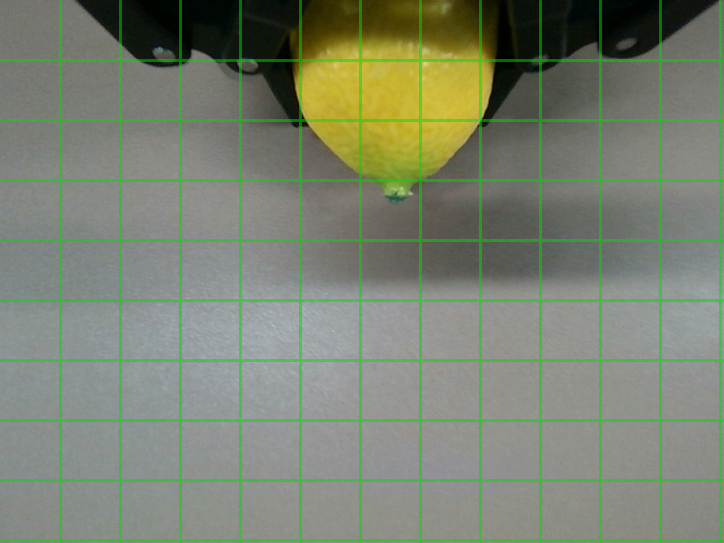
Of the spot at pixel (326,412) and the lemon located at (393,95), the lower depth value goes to the lemon located at (393,95).
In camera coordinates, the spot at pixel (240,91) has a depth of 17cm.
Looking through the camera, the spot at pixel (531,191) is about 16cm away.
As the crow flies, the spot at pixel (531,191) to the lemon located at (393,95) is 8cm.
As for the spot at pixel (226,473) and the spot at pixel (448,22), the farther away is the spot at pixel (226,473).
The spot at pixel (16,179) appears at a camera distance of 16cm.
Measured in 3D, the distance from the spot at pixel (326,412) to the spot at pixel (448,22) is 13cm.
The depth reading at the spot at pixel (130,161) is 16cm.
